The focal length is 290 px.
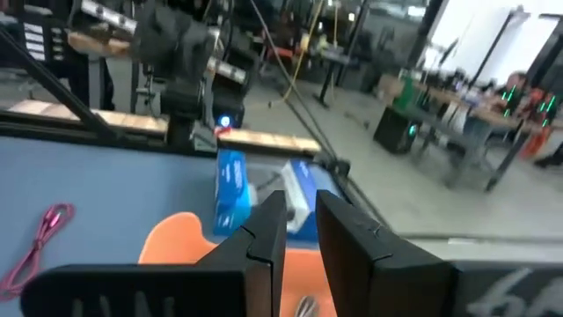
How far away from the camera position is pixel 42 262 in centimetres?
33.1

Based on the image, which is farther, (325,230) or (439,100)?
(439,100)

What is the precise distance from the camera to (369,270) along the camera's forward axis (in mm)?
61

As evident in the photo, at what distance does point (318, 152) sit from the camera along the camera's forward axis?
0.770m

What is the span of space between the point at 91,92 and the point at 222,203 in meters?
1.337

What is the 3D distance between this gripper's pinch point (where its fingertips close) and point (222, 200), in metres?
0.331

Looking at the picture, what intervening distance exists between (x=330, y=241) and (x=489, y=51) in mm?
4197

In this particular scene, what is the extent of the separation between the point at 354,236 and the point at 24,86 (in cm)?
240.1

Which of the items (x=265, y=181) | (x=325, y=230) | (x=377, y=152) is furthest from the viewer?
(x=377, y=152)

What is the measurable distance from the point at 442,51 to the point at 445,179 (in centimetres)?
178.4

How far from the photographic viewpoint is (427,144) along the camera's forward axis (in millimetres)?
3602

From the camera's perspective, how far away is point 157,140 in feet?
2.042

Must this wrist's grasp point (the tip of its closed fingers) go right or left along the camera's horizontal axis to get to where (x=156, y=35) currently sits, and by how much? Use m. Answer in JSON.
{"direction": "left", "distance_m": 0.139}

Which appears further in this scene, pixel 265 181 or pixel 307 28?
pixel 307 28

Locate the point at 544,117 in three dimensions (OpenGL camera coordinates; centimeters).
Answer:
(258.2, 37.1, -274.6)

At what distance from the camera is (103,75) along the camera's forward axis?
140.8 centimetres

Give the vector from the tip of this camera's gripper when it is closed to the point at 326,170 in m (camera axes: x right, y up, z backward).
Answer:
(0.107, -0.018, -0.604)

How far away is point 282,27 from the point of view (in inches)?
154.92

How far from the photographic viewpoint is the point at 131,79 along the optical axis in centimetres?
220.4

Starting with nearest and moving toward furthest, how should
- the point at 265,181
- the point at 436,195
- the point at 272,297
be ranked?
the point at 272,297 < the point at 265,181 < the point at 436,195

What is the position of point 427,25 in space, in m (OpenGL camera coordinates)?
(2.477, 2.181, -4.725)

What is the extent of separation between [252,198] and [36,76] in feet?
1.432

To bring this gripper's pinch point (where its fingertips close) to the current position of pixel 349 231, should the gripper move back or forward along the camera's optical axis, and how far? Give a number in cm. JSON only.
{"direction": "back", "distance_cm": 3.7}

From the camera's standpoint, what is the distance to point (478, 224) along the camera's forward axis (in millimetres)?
2407

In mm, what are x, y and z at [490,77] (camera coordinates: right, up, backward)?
(2544, 949, -3406)

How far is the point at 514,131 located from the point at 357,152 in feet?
5.127

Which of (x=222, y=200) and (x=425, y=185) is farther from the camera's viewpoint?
(x=425, y=185)
